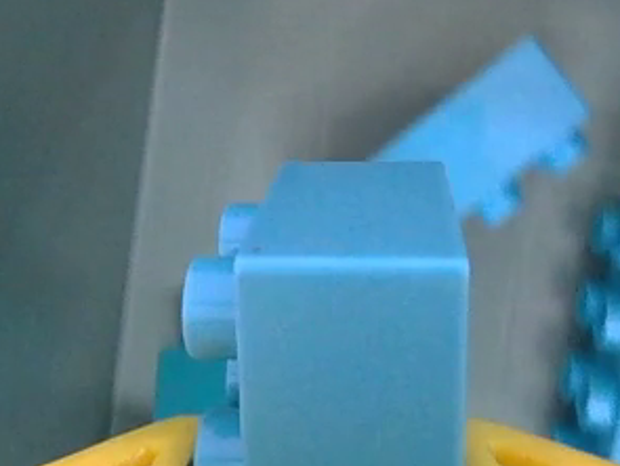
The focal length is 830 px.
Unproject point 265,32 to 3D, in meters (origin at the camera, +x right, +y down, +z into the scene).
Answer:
(-0.010, -0.046, 0.185)

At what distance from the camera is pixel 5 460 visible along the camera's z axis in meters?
0.15

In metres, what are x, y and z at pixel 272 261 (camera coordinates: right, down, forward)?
(-0.003, 0.002, 0.066)

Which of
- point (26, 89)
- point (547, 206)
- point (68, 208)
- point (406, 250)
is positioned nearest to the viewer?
point (406, 250)

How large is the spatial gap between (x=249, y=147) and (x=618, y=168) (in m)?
0.08

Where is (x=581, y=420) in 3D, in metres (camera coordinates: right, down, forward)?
(0.053, 0.036, 0.163)

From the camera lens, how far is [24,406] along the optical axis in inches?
6.08

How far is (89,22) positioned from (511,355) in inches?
4.52

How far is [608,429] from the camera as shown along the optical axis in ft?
0.52

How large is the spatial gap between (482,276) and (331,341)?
4.90 inches

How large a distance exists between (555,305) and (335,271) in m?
0.13

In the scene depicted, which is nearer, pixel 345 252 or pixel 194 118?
pixel 345 252

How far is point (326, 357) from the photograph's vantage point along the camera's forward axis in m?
0.07

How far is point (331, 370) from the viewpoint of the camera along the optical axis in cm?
6.8

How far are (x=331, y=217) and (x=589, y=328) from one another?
11.6cm

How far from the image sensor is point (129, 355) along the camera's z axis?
0.645 feet

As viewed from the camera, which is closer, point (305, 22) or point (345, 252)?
point (345, 252)

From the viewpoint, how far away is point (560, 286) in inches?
7.27

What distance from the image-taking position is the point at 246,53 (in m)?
0.19

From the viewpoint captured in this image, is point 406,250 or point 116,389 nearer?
point 406,250

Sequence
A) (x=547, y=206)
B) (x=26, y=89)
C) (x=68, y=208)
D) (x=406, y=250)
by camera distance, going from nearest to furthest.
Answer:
(x=406, y=250), (x=26, y=89), (x=68, y=208), (x=547, y=206)

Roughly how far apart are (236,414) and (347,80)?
4.59 inches

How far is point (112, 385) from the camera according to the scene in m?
0.20
